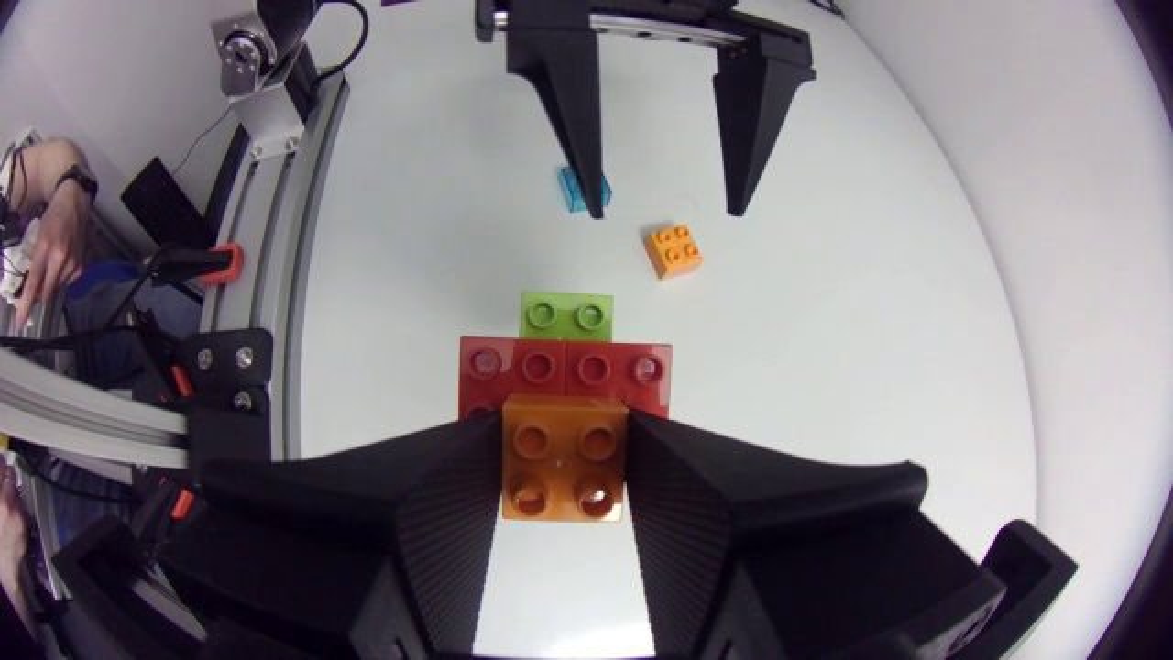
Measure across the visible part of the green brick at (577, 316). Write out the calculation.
Real size ≈ 3.1 cm
Opposite edges: (521, 313), (611, 318)
Apparent size = √((611 - 521)² + (318 - 313)²) = 90 px
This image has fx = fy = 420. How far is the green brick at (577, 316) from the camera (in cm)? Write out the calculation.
Depth = focal length × real size / apparent size = 420 × 3.1 / 90 = 14.5 cm
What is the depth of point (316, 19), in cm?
40.9
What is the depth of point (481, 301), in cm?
28.4
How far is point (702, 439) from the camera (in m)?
0.073
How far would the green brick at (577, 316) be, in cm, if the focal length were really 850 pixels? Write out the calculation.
Depth = focal length × real size / apparent size = 850 × 3.1 / 90 = 29.3 cm
